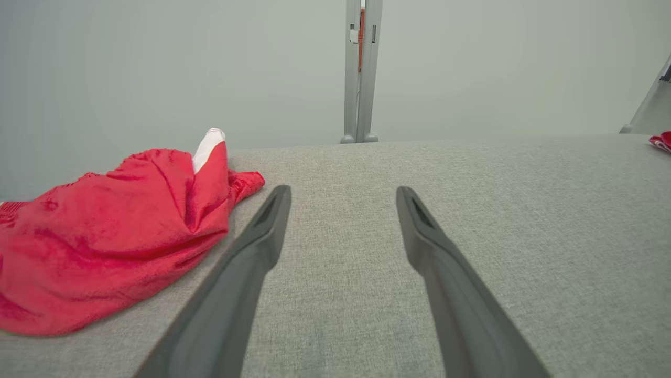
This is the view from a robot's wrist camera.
1. If I'm looking through this camera, how far away is the garment at (115, 247)?
16.9 cm
2. What's the distance between the surface at (446, 197) and the grey post at (366, 73)?
46.1 cm
3. Depth-wise, the surface at (446, 197) or the grey post at (366, 73): which comes first?
the surface at (446, 197)
